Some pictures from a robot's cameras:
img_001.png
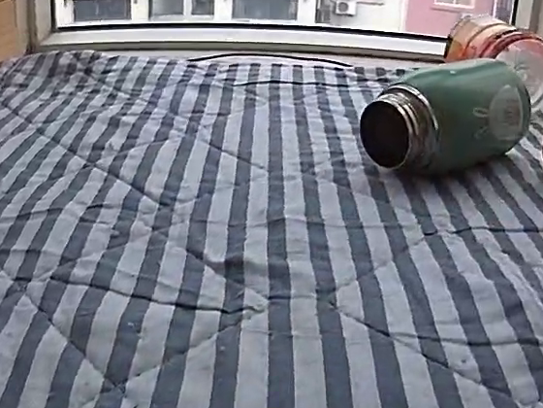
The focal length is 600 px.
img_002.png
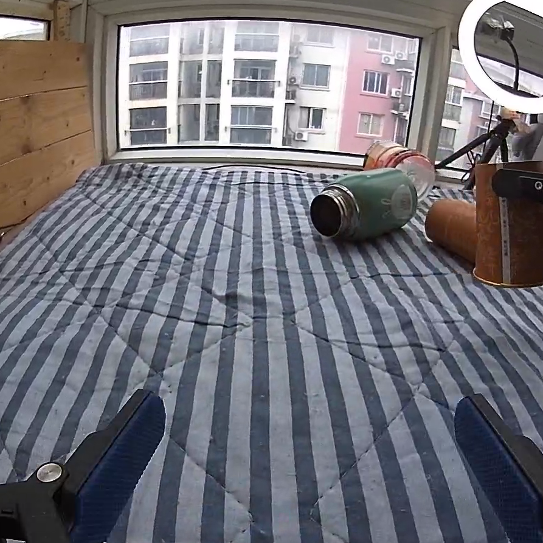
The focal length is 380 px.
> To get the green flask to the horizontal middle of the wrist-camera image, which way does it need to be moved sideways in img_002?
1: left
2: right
1
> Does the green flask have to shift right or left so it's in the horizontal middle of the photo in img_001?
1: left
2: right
1
